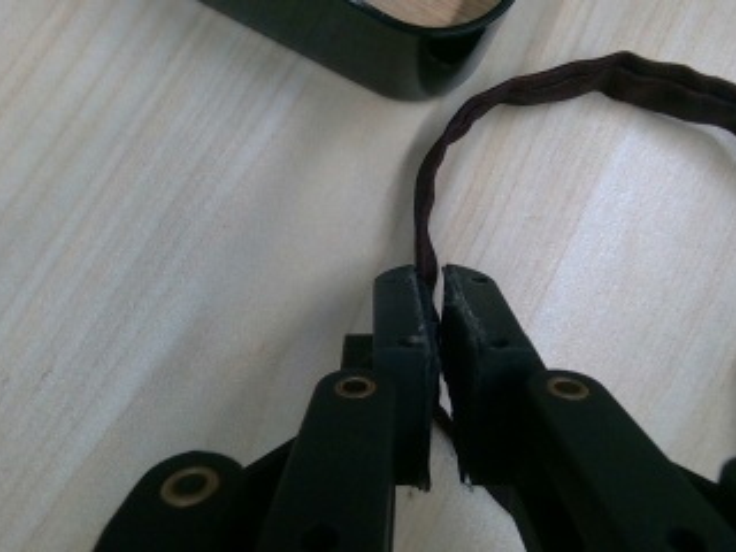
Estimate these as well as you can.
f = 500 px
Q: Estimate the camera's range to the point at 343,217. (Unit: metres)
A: 0.116 metres.
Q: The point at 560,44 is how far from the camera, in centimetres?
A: 12.3 centimetres.
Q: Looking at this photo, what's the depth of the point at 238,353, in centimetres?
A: 11.2 centimetres.
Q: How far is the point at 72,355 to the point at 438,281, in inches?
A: 3.2 inches.
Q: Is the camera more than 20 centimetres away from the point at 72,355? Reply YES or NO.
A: NO.
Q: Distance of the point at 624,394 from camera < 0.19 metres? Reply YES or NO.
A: YES.
